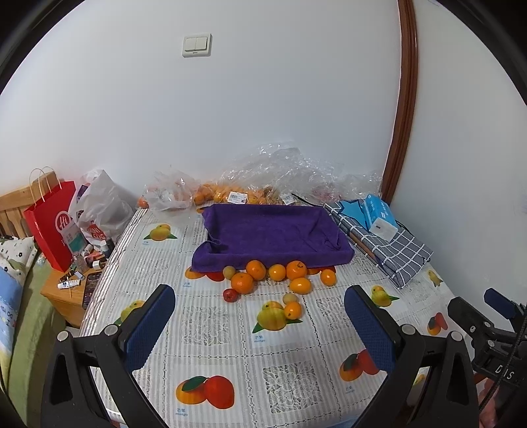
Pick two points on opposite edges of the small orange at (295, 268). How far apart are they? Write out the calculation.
Actual span: about 4.0 cm
Edge pixels: (286, 271), (306, 266)
Span in the image = sqrt((306 - 286)^2 + (271 - 266)^2) = 21 px
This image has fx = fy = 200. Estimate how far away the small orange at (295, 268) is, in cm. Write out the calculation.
Depth = focal length * actual span / span in the image = 200 * 4.0 / 21 = 38.1 cm
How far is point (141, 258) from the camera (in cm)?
39.8
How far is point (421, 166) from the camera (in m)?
0.574
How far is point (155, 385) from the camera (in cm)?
19.4
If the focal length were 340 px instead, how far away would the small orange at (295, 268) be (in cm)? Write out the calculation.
Depth = focal length * actual span / span in the image = 340 * 4.0 / 21 = 64.8 cm
